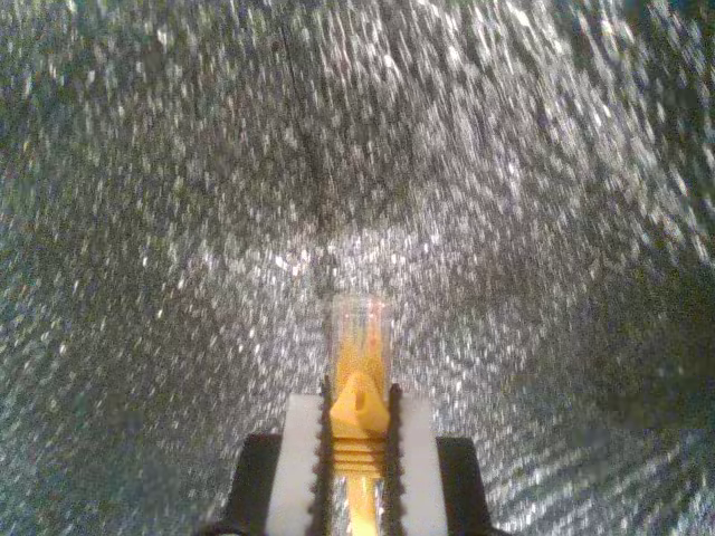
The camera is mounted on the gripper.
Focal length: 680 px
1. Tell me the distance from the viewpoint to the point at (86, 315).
295 mm
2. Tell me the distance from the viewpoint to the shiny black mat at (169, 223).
288 mm
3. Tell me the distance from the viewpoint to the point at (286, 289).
299 mm
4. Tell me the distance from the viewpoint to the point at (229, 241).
292 mm
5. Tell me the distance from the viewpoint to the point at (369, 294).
303 mm
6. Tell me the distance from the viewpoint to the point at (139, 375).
303 mm
